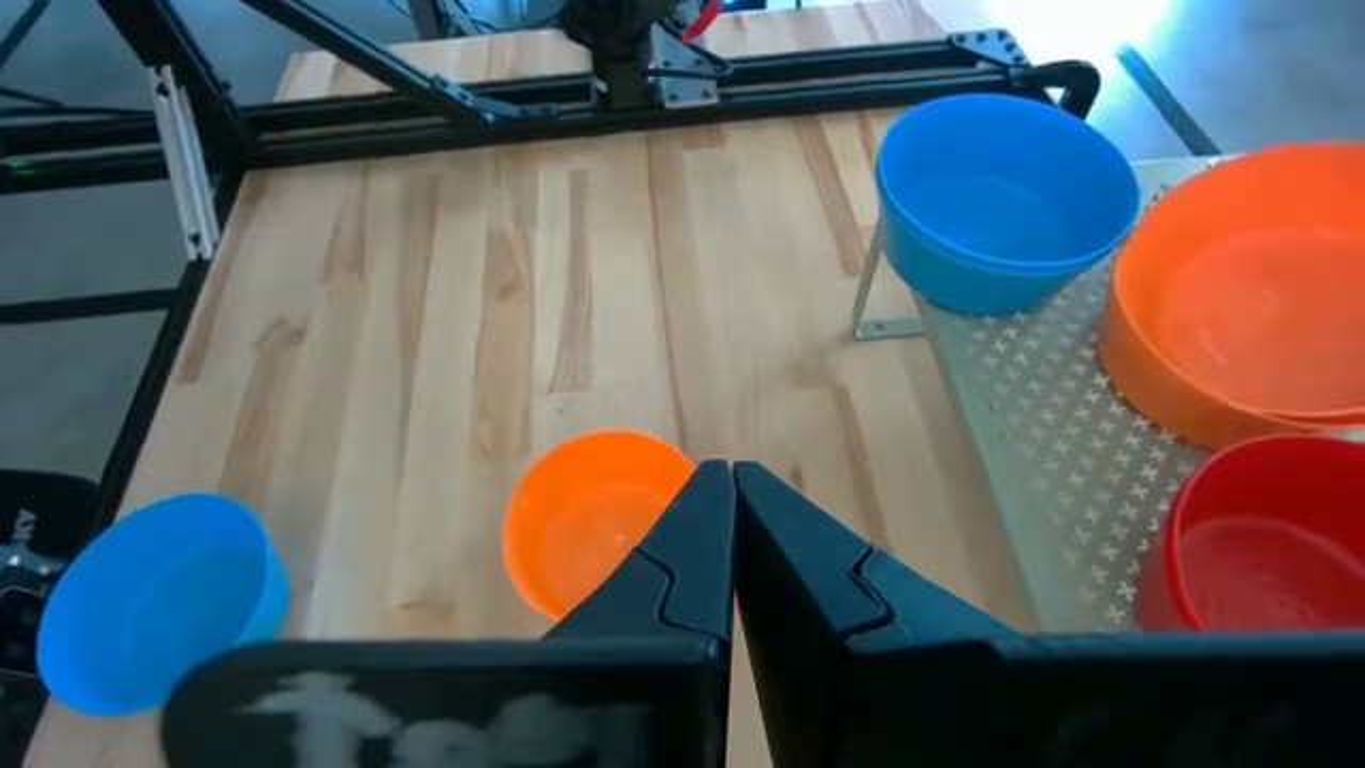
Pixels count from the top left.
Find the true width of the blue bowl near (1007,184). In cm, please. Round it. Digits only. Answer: 11
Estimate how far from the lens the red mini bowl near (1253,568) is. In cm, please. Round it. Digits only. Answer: 26
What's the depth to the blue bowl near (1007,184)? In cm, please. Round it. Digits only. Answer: 37
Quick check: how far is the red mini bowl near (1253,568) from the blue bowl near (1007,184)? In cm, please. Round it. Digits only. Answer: 21
